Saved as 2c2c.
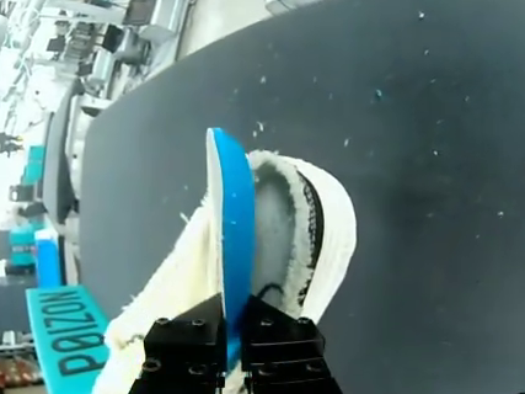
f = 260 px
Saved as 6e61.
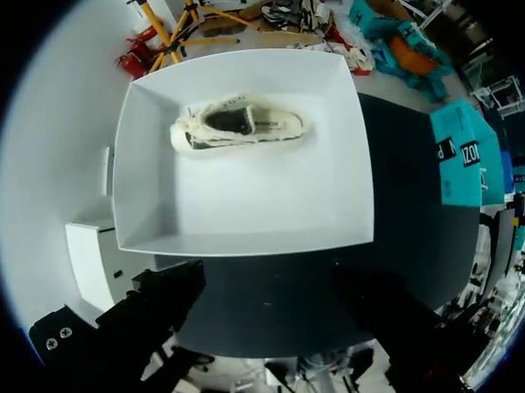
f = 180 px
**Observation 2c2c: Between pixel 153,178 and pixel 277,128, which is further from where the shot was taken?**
pixel 153,178

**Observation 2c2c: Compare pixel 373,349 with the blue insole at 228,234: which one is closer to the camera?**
blue insole at 228,234

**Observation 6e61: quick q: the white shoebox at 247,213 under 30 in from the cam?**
Yep

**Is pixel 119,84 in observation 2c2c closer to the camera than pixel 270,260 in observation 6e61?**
Nope

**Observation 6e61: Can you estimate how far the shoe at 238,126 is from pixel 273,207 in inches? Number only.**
6.5

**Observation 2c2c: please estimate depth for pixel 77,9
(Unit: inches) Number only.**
45.5

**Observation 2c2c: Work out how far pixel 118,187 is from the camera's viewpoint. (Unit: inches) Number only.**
13.6

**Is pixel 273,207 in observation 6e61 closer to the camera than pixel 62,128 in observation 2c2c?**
Yep

